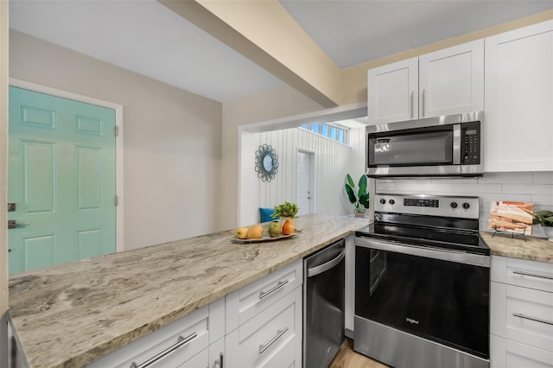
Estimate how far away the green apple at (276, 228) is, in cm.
160.4
